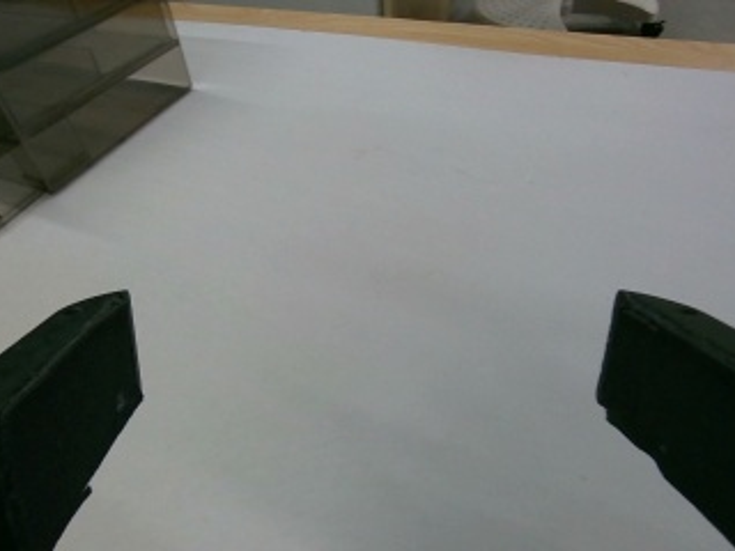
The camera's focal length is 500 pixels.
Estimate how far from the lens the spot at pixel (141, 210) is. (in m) 0.256 m
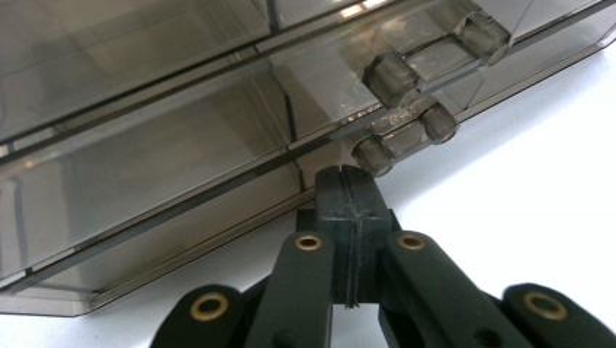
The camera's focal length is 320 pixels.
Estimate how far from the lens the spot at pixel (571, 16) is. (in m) 0.104 m
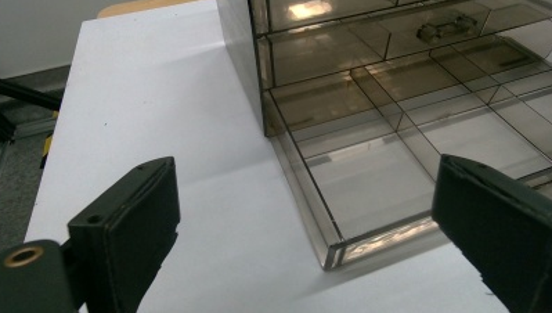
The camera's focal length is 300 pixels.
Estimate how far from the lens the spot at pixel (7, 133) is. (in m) 1.091 m
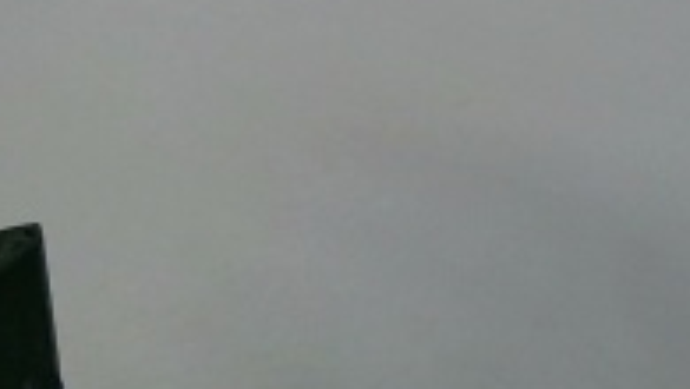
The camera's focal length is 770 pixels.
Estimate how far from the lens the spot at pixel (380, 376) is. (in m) 0.152 m
